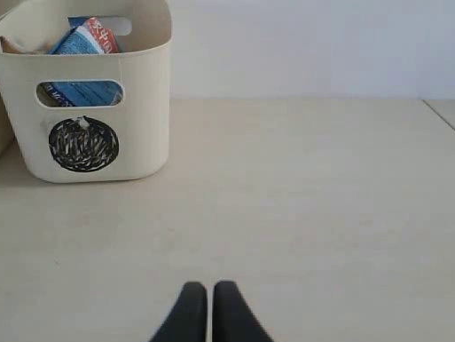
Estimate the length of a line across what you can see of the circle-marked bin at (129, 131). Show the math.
True size ≈ 15.6 cm
Edges: (1, 91), (168, 91)
Size in the image = 168 - 1 = 167 px
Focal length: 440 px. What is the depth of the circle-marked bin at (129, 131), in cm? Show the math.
Depth = focal length * true size / size in the image = 440 * 15.6 / 167 = 41.1 cm
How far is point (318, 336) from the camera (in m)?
0.318
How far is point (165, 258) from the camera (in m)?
0.381
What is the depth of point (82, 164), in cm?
45.2
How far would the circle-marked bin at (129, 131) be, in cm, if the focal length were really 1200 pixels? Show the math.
Depth = focal length * true size / size in the image = 1200 * 15.6 / 167 = 112.1 cm
